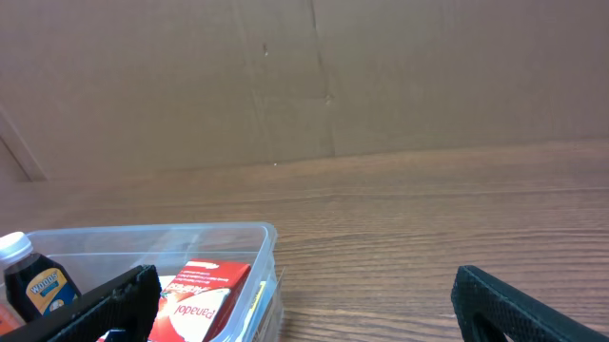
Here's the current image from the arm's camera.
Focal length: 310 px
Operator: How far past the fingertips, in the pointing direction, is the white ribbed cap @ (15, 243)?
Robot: 7.2 in
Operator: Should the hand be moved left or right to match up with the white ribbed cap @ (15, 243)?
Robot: Left
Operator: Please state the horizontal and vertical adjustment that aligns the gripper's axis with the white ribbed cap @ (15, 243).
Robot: Left 11.7 in, down 5.1 in
